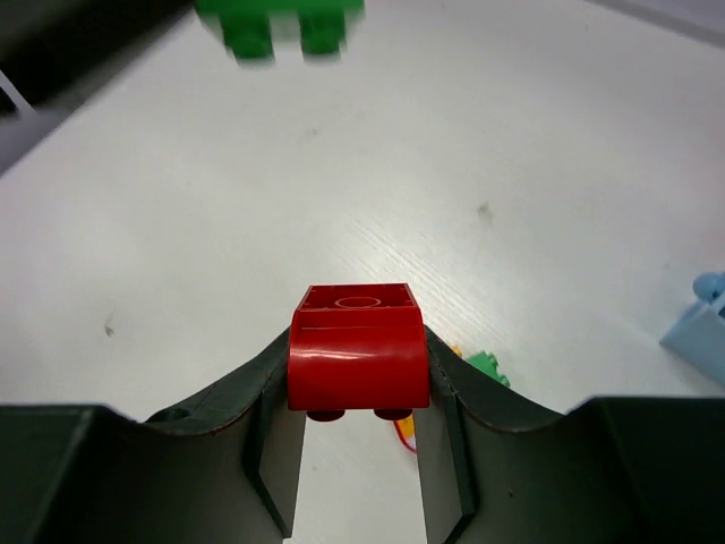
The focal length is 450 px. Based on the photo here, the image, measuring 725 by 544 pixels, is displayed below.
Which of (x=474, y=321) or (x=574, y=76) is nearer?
(x=474, y=321)

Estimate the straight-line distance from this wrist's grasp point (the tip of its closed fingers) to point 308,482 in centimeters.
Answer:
22.2

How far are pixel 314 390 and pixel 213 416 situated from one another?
35 mm

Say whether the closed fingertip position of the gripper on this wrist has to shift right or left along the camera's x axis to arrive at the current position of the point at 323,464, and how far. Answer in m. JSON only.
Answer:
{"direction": "left", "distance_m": 0.026}

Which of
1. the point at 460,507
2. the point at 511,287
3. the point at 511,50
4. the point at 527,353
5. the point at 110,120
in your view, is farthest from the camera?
the point at 110,120

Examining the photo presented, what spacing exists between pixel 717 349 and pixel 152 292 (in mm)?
438

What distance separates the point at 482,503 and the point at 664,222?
36.9 cm

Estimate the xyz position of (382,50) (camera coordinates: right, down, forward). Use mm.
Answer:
(26, -237, 480)

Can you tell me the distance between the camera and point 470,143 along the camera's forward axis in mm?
410

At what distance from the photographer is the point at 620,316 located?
0.32m

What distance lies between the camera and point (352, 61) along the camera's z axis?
48.3 cm

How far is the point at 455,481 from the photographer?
7.2 cm

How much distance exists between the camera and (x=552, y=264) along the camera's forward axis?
350mm

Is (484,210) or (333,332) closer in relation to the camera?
(333,332)

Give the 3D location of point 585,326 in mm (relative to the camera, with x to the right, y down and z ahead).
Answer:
(167, 42, 326)

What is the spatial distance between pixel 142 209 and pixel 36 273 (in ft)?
0.42

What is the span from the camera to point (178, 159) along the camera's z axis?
18.88 inches

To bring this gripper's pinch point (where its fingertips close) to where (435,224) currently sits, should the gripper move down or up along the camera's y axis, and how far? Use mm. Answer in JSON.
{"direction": "up", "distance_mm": 60}

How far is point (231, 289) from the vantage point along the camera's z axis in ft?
1.32

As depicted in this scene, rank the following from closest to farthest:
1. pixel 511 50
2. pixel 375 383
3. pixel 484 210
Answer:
pixel 375 383 < pixel 484 210 < pixel 511 50

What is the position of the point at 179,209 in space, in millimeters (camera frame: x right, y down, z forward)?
(-182, -62, 451)

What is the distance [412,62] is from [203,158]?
0.795ft

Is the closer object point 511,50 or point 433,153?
point 433,153

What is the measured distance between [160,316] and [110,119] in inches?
11.06

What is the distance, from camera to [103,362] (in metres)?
0.40

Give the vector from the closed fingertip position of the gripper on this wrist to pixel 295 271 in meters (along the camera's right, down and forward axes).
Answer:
(-0.056, -0.020, 0.246)

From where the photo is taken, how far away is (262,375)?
97 mm
